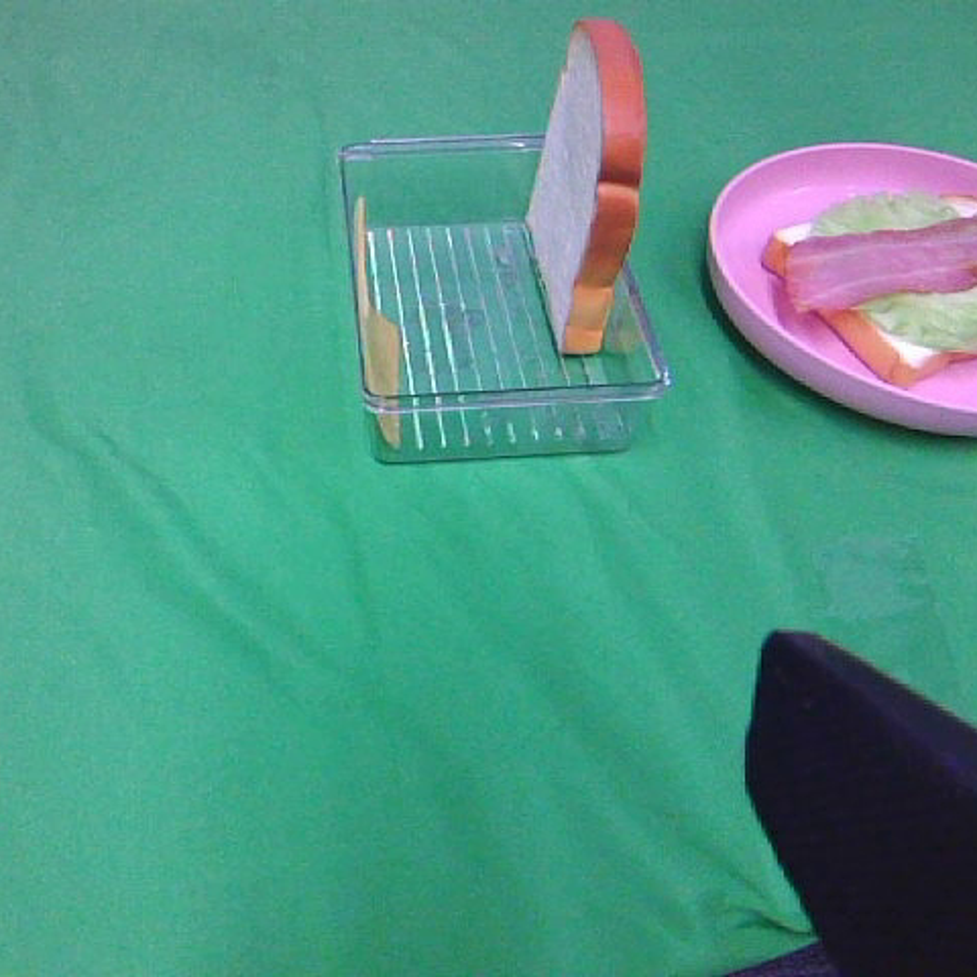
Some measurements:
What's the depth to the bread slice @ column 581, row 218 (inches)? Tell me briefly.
Around 18.0 inches.

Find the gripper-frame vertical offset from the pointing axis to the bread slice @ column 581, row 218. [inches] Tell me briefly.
Nudge it 0.2 inches up.

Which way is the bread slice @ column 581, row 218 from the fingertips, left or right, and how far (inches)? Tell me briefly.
About 4.0 inches to the right, I think.

